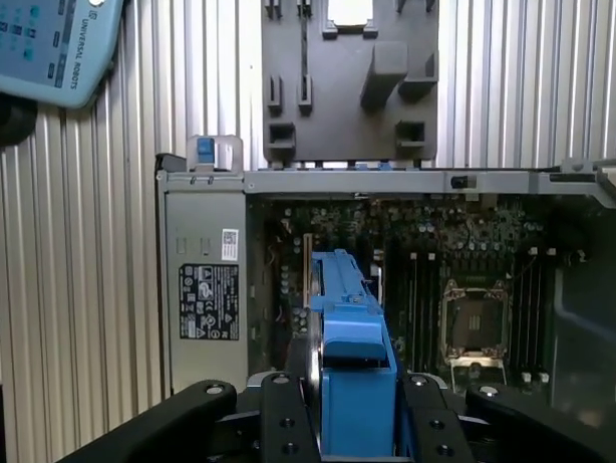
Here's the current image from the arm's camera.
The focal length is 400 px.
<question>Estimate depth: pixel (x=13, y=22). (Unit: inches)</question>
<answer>18.0 in</answer>
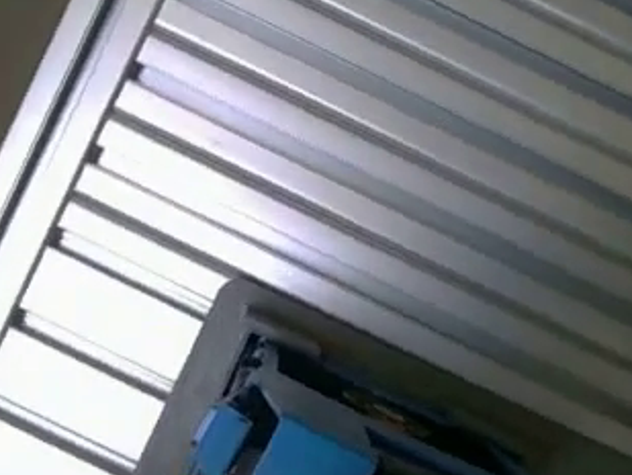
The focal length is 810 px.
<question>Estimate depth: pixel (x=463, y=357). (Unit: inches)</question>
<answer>13.9 in</answer>
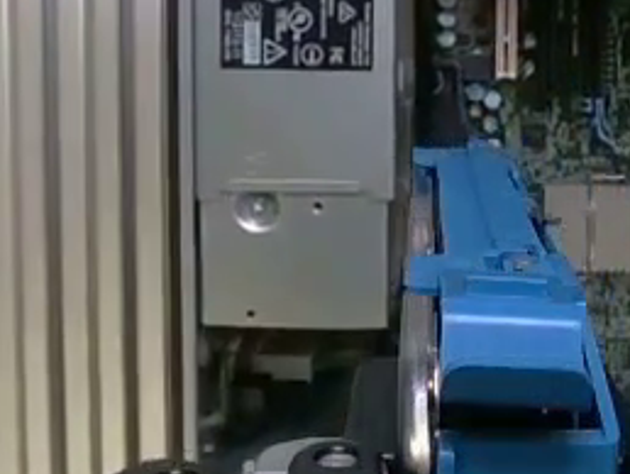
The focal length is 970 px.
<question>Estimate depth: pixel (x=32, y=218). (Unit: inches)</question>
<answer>20.1 in</answer>
